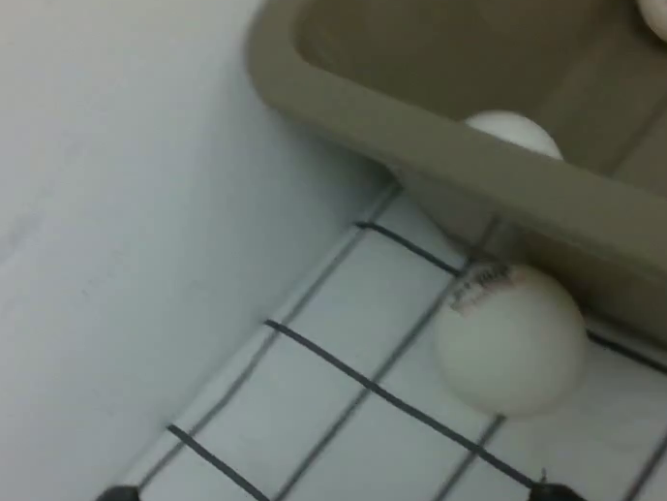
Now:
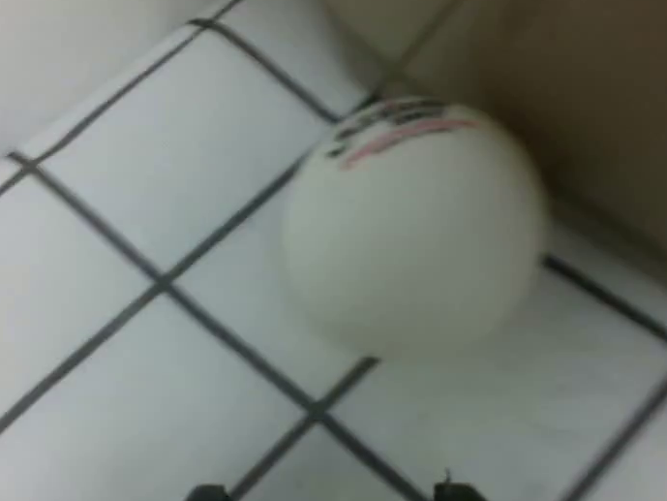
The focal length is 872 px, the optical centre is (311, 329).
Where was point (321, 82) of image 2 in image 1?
[450, 250]
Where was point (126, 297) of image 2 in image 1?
[351, 396]
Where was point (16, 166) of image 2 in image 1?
[272, 328]
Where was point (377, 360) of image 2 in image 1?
[504, 416]
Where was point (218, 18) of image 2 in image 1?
[373, 221]
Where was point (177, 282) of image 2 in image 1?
[379, 384]
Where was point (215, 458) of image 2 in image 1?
[420, 483]
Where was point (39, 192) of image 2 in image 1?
[290, 341]
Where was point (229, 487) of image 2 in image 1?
[431, 498]
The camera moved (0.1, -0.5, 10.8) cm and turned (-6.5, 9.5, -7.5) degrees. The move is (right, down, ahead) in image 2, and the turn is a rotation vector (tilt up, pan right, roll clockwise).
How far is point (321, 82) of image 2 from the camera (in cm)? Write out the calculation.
Same point in image 1: (450, 250)
Lens distortion: small
Corrected for the turn = (450, 250) rotated by (6.5, -9.5, 7.5) degrees = (321, 160)
Shift in y = 160 - 82 = 78 px
Pixels from centre = 160 - 329 = -169 px
Depth = (focal length * move down - pixels from centre * move ahead) / shift = (872 * (-0.5) - (-169) * 10.8) / 78 = (-436 - (-1825.2)) / 78 = 1389.2 / 78 = 17.8 cm
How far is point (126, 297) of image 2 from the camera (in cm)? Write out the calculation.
Same point in image 1: (351, 396)
Lens distortion: small
Corrected for the turn = (351, 396) rotated by (6.5, -9.5, 7.5) degrees = (204, 292)
Shift in x = 204 - 126 = 78 px
Pixels from centre = 204 - 311 = -107 px
Depth = (focal length * move right - pixels from centre * move ahead) / shift = (872 * 0.1 - (-107) * 10.8) / 78 = (87.2 - (-1155.6)) / 78 = 1242.8 / 78 = 15.9 cm
